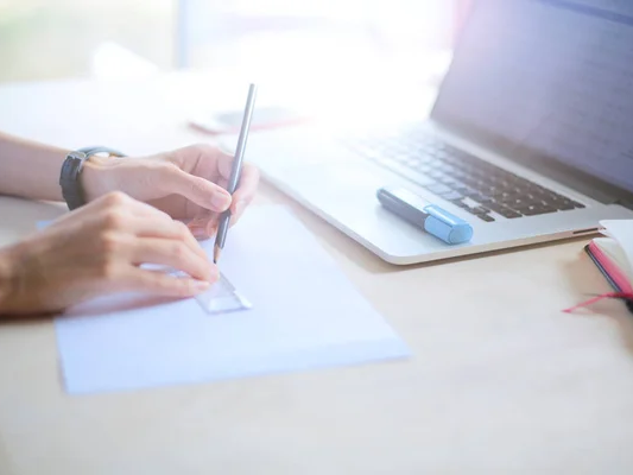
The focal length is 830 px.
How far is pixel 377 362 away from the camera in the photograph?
64 cm

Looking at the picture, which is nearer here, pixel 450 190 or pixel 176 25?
pixel 450 190

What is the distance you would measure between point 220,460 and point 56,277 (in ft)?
0.75

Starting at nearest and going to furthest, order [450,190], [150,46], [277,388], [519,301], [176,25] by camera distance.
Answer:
[277,388] < [519,301] < [450,190] < [176,25] < [150,46]

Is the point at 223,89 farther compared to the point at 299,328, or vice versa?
the point at 223,89

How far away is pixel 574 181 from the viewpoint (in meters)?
1.03

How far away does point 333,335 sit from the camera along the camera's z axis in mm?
673

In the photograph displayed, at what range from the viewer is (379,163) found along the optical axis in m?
1.08

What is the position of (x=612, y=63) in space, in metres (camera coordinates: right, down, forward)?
(0.36, -0.21, 1.01)

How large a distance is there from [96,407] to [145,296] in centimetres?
16

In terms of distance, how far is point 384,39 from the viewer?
7.14 ft

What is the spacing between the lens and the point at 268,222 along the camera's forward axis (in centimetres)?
90

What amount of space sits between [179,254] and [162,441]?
0.20 meters

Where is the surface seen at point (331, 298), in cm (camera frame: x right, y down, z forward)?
(1, 5, 74)

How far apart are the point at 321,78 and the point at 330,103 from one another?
0.65 ft

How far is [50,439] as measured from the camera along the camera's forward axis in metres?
0.54

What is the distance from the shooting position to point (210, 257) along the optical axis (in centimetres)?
80

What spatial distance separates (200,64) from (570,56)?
1.74m

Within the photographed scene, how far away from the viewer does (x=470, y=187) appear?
3.27 ft

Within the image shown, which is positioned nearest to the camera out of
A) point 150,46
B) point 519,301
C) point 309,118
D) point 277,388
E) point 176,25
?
point 277,388

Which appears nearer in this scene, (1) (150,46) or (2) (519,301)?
(2) (519,301)

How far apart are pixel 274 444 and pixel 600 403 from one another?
249mm

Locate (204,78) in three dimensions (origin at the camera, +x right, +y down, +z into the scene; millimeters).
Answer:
(-199, -283, 1490)
